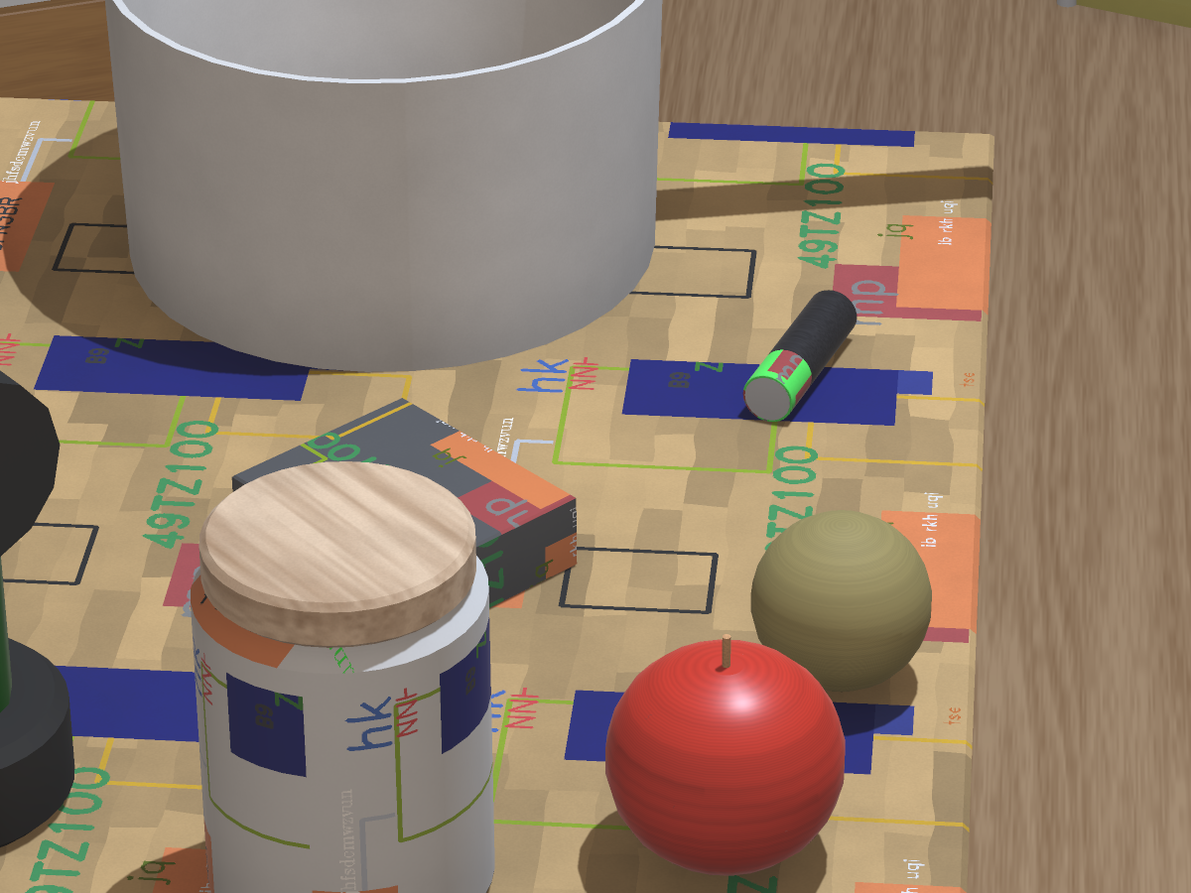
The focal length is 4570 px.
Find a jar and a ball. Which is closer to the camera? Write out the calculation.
Jar: at (343, 686), depth ≈ 126.6 cm
Ball: at (843, 598), depth ≈ 140.2 cm
Comparison: 126.6 < 140.2
Closer to the camera: jar
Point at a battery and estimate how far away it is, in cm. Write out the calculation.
Location: (800, 355)
Edges: (779, 340), (820, 370)
Span in pixels = sqrt((820 - 779)^2 + (370 - 340)^2) = 51 px
Actual span ≈ 1.8 cm
Distance from the camera = focal length * actual span / span in pixels = 4570 * 1.8 / 51 = 161.3 cm
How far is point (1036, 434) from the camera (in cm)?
277.9
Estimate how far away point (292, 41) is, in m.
1.744
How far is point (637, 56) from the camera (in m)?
1.605
